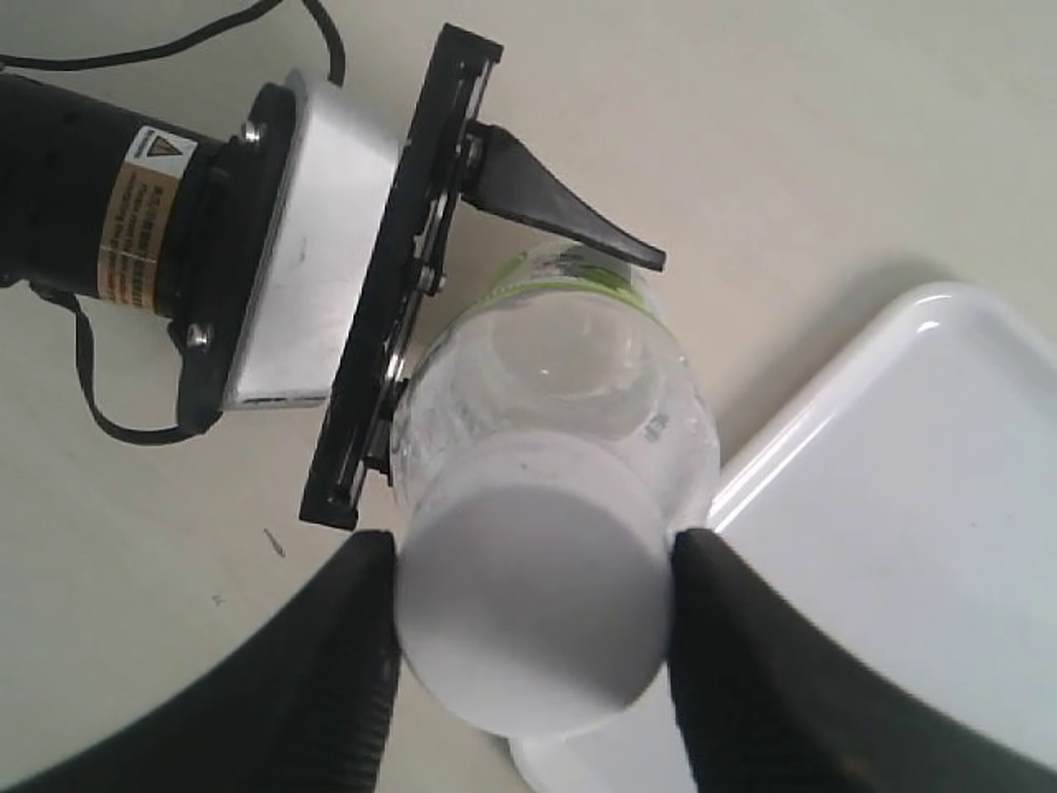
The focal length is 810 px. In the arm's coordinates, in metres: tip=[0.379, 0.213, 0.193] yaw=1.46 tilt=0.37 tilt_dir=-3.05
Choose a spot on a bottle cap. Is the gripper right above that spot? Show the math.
Bottle cap: pixel (532, 613)
Going straight down, the gripper lands at: (536, 594)
Error right in the image ≈ 0.001 m
Error up in the image ≈ 0.003 m
Image right, in the arm's axes = (cos(yaw), sin(yaw)) = (cos(1.46), sin(1.46)) = (0.111, 0.994)
Image up, in the arm's axes = (-sin(yaw), cos(yaw)) = (-0.994, 0.111)
Move = error right × image right + error up × image up = 0.001 × (0.111, 0.994) + 0.003 × (-0.994, 0.111) = (-0.003, 0.001) m
New position = tip + move = (0.379, 0.213) + (-0.003, 0.001) = (0.376, 0.214) m
Length of the move = √((-0.003)² + 0.001²) = 0.003 m
Lined up (within 0.02 m)? 0.003 < 0.02, so yes
